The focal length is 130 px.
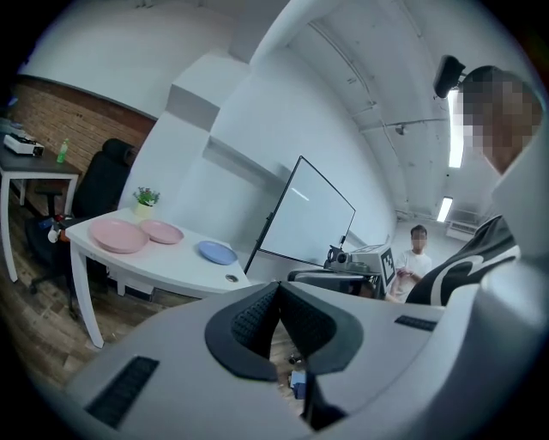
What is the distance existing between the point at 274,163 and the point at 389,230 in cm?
411.1

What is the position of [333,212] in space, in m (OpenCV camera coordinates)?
(0.656, -0.075, 1.405)

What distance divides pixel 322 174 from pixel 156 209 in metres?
1.614

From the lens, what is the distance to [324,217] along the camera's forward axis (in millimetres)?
1349

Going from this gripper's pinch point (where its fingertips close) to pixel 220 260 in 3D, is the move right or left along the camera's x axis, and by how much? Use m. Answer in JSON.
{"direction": "left", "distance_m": 0.294}

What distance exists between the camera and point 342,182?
1.618 m

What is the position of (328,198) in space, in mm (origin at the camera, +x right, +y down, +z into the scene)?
(560, -217, 1320)

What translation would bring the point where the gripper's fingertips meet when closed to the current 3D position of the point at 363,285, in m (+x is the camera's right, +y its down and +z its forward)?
(0.122, 0.046, 0.049)

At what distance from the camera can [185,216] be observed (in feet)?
3.165

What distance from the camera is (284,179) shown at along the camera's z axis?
1187 mm

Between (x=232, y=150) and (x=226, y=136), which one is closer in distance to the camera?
(x=226, y=136)

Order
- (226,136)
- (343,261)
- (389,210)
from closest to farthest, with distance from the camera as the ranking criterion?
(343,261)
(226,136)
(389,210)

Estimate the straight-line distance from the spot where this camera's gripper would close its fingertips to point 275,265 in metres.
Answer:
1.503

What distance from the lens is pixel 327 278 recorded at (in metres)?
0.152

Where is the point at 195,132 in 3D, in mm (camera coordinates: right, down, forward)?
(-578, -622, 741)

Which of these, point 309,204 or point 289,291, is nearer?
point 289,291

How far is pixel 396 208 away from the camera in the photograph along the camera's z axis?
320.5cm

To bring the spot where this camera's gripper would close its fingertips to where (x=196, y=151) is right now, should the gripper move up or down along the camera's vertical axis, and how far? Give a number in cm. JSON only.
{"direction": "up", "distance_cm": 53.7}

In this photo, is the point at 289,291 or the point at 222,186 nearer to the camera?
the point at 289,291

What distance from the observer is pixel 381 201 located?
2.462m

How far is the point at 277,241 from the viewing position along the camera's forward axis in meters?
1.110

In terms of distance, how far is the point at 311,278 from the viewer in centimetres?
14.9

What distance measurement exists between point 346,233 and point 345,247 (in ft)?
1.744

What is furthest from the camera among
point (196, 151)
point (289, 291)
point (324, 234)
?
point (324, 234)

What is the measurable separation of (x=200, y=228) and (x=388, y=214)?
4154 mm

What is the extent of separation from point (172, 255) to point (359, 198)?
7.894 feet

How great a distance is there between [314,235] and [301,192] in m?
0.494
